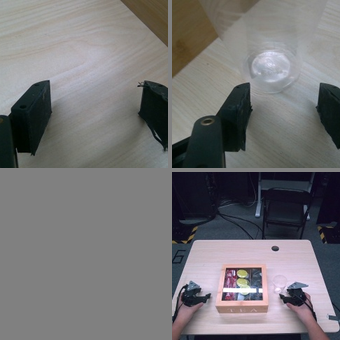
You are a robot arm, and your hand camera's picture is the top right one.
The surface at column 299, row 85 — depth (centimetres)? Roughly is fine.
About 12 centimetres.
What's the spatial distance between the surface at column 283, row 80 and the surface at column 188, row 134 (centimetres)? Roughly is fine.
About 8 centimetres.
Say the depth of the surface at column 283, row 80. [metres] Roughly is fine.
About 0.12 metres.
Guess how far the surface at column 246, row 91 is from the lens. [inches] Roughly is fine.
About 3 inches.
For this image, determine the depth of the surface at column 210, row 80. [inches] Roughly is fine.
About 5 inches.
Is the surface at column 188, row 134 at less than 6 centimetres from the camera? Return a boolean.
False
